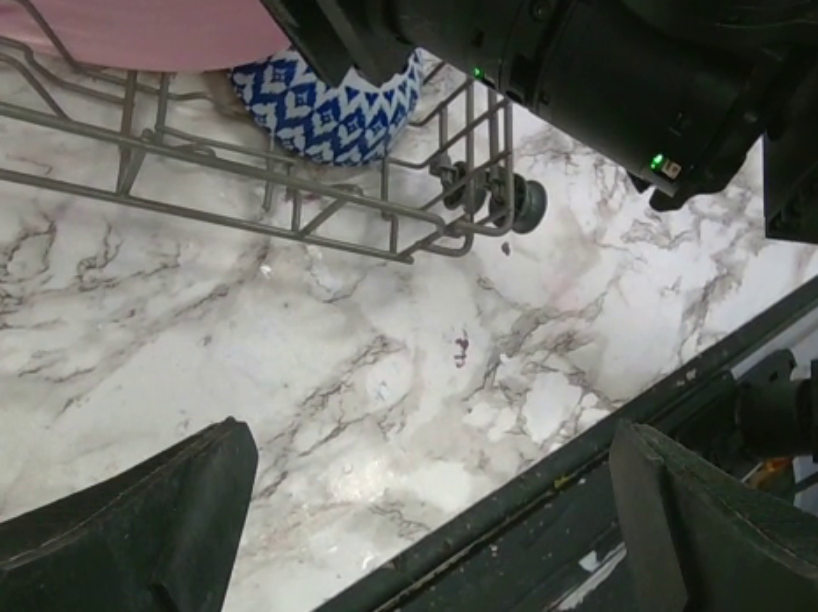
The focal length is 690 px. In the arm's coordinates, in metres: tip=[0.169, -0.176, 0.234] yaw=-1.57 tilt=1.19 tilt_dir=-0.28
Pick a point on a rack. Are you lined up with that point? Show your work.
Rack: at (383, 214)
Where the gripper would land, going straight down: (182, 478)
Error right in the picture ~ 0.101 m
Error up in the picture ~ 0.160 m
Picture right, in the arm's axes = (cos(yaw), sin(yaw)) = (cos(-1.57), sin(-1.57)) = (0.001, -1.000)
Picture up, in the arm's axes = (-sin(yaw), cos(yaw)) = (1.000, 0.001)
Move = error right * picture right + error up * picture up = 0.101 * (0.001, -1.000) + 0.160 * (1.000, 0.001) = (0.160, -0.101) m
New position = tip + move = (0.169, -0.176) + (0.160, -0.101) = (0.329, -0.277) m
Distance to move = sqrt(0.160**2 + (-0.101)**2) = 0.189 m
Lined up (within 0.02 m)? 0.189 >= 0.02, so no
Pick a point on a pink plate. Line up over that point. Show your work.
Pink plate: at (204, 28)
Where the gripper would land, going straight down: (182, 478)
Error right in the picture ~ -0.021 m (as if seen from straight overhead; perspective puts the point's pixel right of the landing spot)
Error up in the picture ~ 0.209 m
Picture right, in the arm's axes = (cos(yaw), sin(yaw)) = (cos(-1.57), sin(-1.57)) = (0.001, -1.000)
Picture up, in the arm's axes = (-sin(yaw), cos(yaw)) = (1.000, 0.001)
Move = error right * picture right + error up * picture up = -0.021 * (0.001, -1.000) + 0.209 * (1.000, 0.001) = (0.209, 0.021) m
New position = tip + move = (0.169, -0.176) + (0.209, 0.021) = (0.378, -0.155) m
Distance to move = sqrt(0.209**2 + 0.021**2) = 0.210 m
Already lined up (within 0.02 m)? 0.210 >= 0.02, so no
